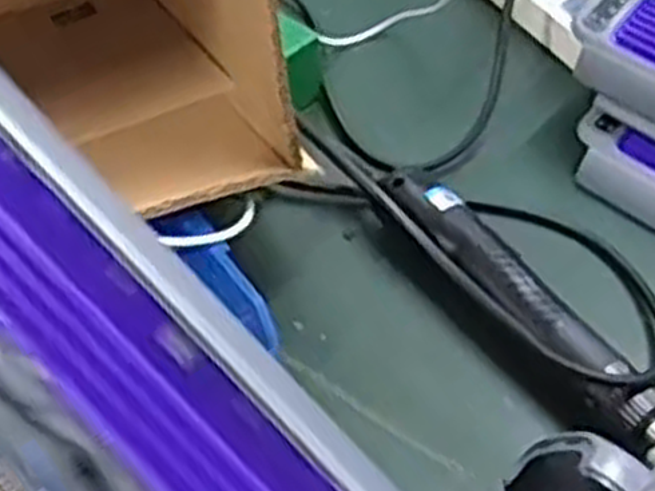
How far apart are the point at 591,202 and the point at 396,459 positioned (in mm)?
203

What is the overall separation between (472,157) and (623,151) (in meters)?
0.096

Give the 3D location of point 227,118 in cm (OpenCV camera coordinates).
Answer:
(-5.4, -7.1, 59.7)

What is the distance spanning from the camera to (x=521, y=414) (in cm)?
52.1

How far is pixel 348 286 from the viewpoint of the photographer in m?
0.582

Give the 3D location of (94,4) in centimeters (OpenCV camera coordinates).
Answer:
(-15.1, -15.9, 71.4)

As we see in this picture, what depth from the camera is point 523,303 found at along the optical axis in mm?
535

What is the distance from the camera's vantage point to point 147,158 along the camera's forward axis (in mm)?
613

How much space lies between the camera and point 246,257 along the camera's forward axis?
58.7 centimetres

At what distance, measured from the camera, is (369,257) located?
59.4 centimetres

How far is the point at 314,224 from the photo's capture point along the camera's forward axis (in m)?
0.610

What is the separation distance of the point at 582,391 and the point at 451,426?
0.067 metres

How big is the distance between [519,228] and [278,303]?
0.146m

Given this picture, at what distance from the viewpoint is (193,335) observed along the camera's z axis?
22.8cm

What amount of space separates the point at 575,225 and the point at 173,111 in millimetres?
243

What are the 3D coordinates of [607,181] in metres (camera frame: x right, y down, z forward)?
(0.168, -0.038, 0.614)

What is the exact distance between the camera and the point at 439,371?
54.4 centimetres

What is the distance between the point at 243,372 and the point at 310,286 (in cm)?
35.3

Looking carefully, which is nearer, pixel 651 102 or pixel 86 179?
pixel 86 179
